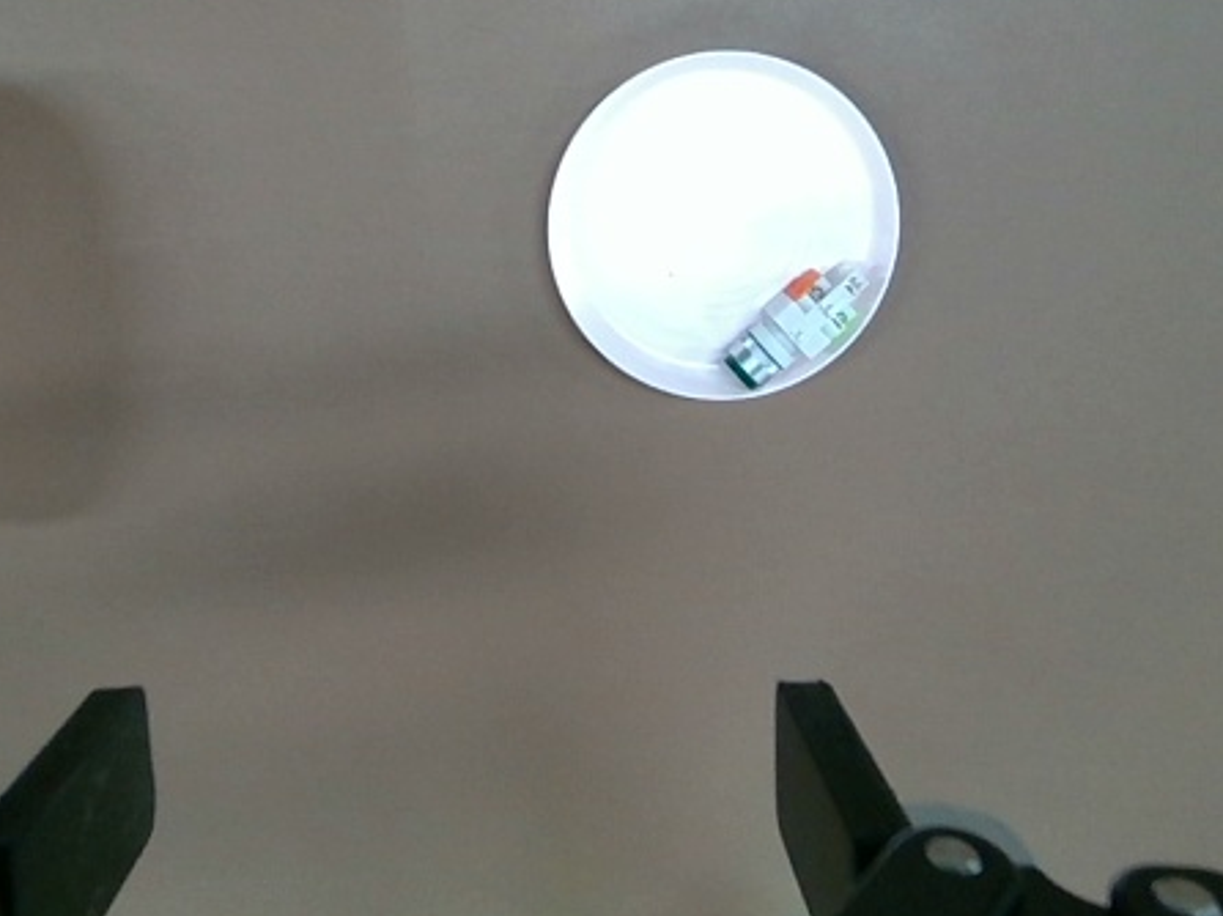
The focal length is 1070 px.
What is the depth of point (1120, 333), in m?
0.572
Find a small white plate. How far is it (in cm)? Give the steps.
Pixel: (725, 174)
Edges: (549, 226), (898, 226)
Apparent size = 898 - 549 = 349 px
Physical size ~ 18.4 cm
Depth = focal length * physical size / apparent size = 1070 * 18.4 / 349 = 56.4 cm
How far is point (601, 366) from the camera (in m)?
0.594
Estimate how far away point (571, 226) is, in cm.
57.4
